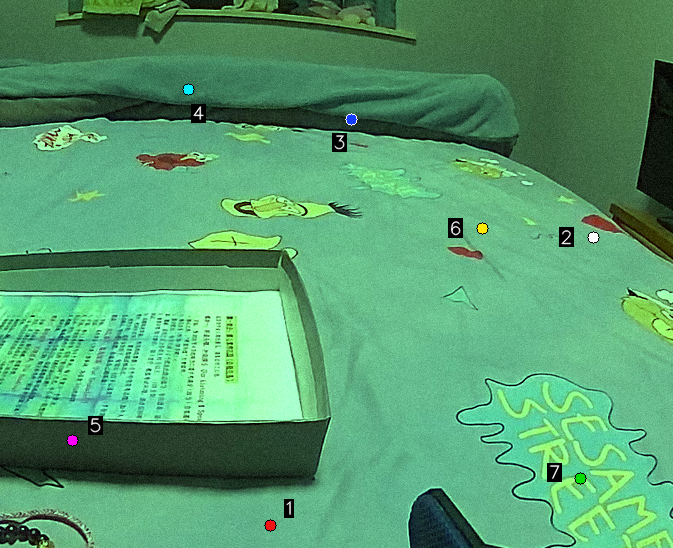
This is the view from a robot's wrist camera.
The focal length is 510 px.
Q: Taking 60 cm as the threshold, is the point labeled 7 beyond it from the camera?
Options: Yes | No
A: No
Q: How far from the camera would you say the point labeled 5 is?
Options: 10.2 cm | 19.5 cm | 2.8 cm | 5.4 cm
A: 19.5 cm
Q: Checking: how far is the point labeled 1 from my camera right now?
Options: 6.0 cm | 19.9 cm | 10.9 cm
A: 19.9 cm
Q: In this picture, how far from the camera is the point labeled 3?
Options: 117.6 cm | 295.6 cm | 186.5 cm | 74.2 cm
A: 117.6 cm
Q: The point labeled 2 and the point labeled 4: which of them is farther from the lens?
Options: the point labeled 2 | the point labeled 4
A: the point labeled 4
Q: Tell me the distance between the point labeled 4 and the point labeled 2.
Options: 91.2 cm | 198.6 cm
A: 91.2 cm
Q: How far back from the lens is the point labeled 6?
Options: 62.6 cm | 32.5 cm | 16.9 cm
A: 62.6 cm
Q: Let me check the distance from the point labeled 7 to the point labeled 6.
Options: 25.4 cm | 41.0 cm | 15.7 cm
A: 41.0 cm
